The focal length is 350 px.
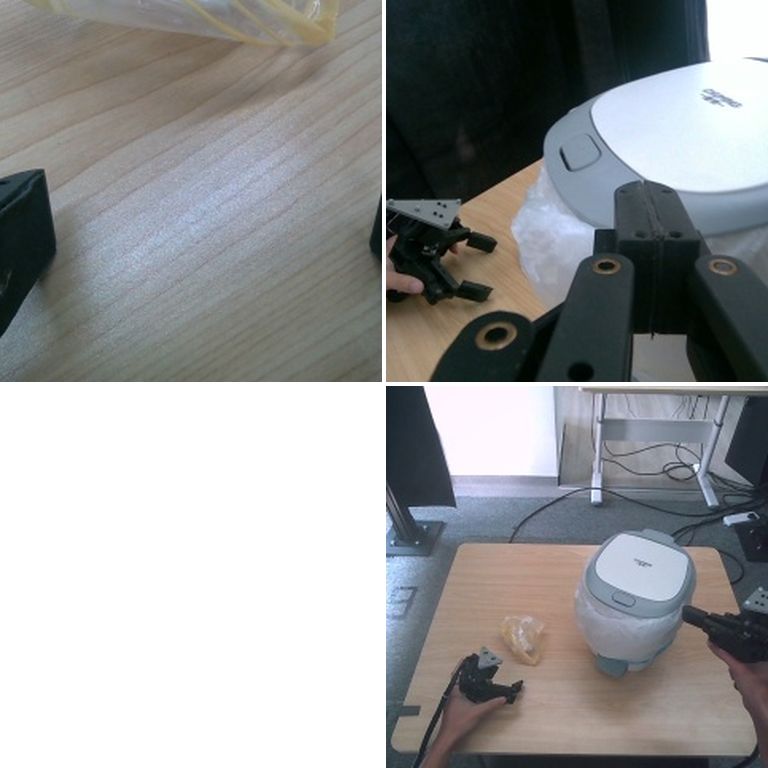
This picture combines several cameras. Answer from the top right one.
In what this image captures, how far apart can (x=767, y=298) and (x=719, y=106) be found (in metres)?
0.17

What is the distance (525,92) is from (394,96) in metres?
0.48

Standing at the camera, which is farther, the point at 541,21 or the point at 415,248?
the point at 541,21

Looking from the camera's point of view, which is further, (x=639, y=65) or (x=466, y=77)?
(x=639, y=65)

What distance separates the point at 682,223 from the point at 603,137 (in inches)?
5.12

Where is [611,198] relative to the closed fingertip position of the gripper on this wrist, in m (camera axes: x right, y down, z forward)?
(-0.004, -0.005, 0.053)

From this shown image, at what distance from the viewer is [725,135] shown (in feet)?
0.58

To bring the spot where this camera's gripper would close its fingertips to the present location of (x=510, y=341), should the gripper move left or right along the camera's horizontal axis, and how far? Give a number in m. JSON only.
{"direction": "left", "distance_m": 0.031}

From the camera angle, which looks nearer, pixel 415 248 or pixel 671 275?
pixel 671 275

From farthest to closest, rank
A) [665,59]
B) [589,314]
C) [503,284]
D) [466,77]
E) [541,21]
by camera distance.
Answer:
1. [665,59]
2. [541,21]
3. [466,77]
4. [503,284]
5. [589,314]

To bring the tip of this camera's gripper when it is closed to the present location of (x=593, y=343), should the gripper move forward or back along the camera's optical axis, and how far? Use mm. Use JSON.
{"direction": "back", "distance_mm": 58}

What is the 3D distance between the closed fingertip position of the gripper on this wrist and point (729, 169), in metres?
0.07

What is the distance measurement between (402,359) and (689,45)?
1538 millimetres

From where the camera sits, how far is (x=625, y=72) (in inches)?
68.07

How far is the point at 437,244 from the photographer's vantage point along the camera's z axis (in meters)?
0.45

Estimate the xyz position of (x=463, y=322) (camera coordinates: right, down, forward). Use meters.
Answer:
(-0.141, 0.164, 0.446)

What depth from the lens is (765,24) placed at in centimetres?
156.0

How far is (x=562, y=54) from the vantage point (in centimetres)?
154.1

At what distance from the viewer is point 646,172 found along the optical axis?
168 mm

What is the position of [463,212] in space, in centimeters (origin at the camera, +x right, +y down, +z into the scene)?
(-20.5, 3.9, 65.4)

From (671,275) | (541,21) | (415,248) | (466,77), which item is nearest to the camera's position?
(671,275)

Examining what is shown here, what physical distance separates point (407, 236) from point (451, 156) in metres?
0.99

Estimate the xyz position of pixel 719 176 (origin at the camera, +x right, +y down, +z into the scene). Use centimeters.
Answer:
(6.5, -0.7, 15.3)

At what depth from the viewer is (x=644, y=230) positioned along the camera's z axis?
8.5 cm

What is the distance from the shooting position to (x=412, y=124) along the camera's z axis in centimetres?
125.5

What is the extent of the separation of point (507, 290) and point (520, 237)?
0.32m

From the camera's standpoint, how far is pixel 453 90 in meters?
1.29
